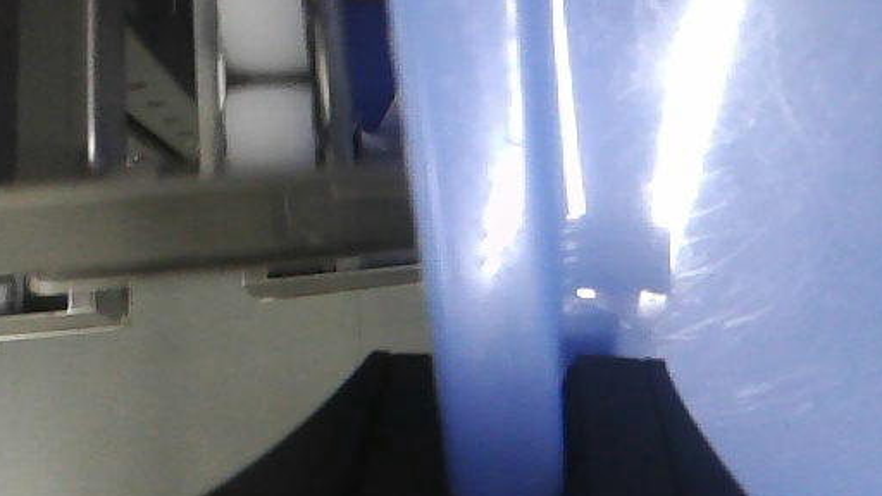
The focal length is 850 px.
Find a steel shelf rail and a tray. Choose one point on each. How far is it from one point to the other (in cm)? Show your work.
Steel shelf rail: at (174, 221), depth ≈ 24.3 cm
Tray: at (862, 204), depth ≈ 15.0 cm
Offset across the image ≈ 15.5 cm
Depth offset = 24.3 − 15.0 = 9.3 cm
Total distance = √(offset across the image² + depth offset²) = √(15.5² + 9.3²) = 18.1 cm
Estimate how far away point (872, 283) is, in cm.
15.4
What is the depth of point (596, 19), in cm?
13.2
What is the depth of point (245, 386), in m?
0.99
